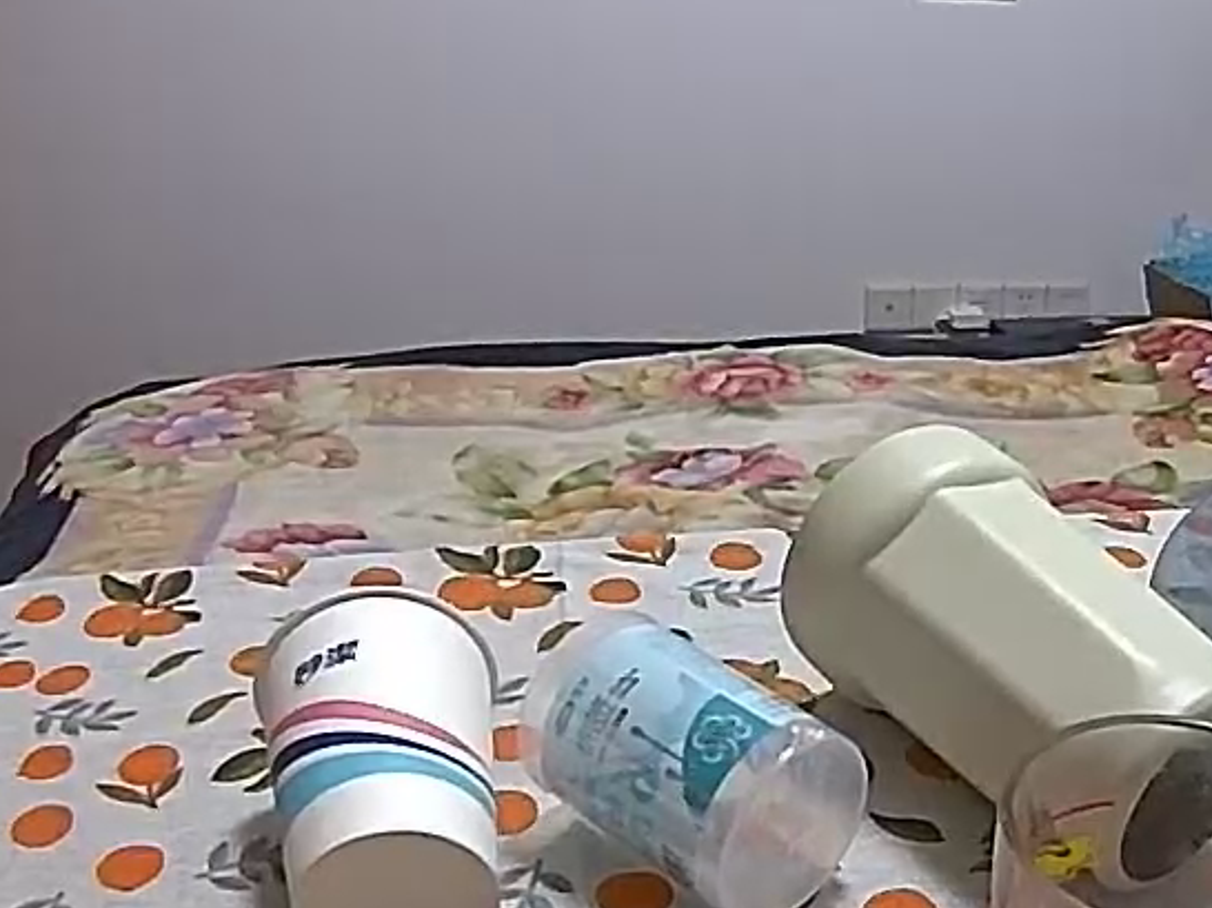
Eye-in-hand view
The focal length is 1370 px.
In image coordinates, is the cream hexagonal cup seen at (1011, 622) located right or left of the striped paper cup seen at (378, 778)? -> right
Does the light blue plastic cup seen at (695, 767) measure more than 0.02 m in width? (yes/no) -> Yes.
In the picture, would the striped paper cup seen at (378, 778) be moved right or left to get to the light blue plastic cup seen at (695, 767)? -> right
